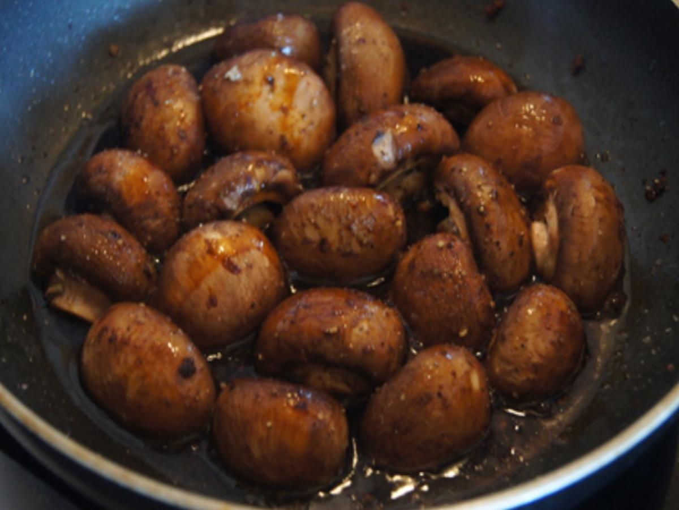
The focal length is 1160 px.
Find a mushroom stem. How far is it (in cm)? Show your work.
Location: (546, 241)
Endpoints: (544, 278), (550, 197)
Span in pixels = √((550 − 544)² + (278 − 197)²) = 81 px
Physical span ≈ 2.2 cm
Distance from the camera = focal length × physical span ÷ span in pixels = 1160 × 2.2 ÷ 81 = 31.5 cm
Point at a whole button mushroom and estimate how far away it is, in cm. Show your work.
Location: (579, 236)
Endpoints: (572, 165), (587, 312)
Span in pixels = √((587 − 572)² + (312 − 165)²) = 148 px
Physical span ≈ 4.0 cm
Distance from the camera = focal length × physical span ÷ span in pixels = 1160 × 4.0 ÷ 148 = 31.4 cm
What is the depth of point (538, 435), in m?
0.298
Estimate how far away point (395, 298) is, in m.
0.310
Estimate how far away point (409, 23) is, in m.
0.404
